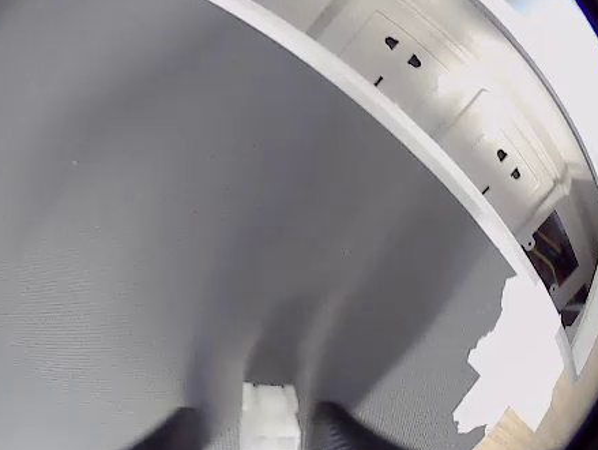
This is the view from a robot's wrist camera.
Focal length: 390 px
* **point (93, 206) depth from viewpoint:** 7.6 cm
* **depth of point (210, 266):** 7.9 cm
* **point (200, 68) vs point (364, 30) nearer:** point (200, 68)
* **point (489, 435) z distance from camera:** 8.8 cm
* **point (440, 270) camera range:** 8.5 cm
